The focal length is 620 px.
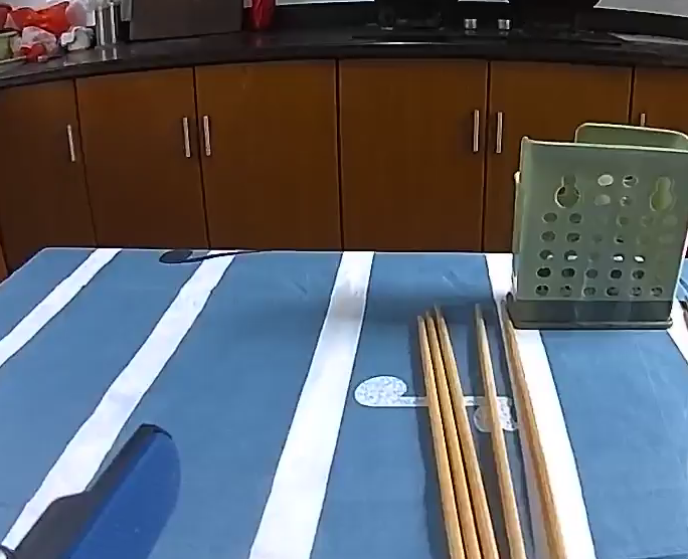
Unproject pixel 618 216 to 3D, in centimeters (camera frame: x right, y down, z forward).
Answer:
(19.1, -4.4, 40.2)

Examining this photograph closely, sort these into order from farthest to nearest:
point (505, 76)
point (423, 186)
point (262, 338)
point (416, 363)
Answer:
point (423, 186)
point (505, 76)
point (262, 338)
point (416, 363)

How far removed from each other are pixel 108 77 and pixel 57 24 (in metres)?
0.71

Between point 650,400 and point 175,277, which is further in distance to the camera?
point 175,277

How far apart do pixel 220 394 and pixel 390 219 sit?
1.31 meters

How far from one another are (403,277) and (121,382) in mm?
258

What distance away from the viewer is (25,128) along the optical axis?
1.67m

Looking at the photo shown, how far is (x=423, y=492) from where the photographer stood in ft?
1.00

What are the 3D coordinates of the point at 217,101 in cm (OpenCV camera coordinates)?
(-34.4, -46.7, 157.3)

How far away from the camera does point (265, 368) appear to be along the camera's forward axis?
421 mm

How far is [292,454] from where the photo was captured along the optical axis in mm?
338

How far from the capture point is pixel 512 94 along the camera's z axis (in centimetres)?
147.2

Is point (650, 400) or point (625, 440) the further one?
point (650, 400)

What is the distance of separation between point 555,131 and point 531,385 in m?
1.27

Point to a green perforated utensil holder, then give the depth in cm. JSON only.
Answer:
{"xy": [598, 225], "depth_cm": 40.8}

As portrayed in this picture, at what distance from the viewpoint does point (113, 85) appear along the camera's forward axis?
1.59 m

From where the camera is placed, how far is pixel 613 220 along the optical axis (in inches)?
15.91

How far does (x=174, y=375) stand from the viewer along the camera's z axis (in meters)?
0.41
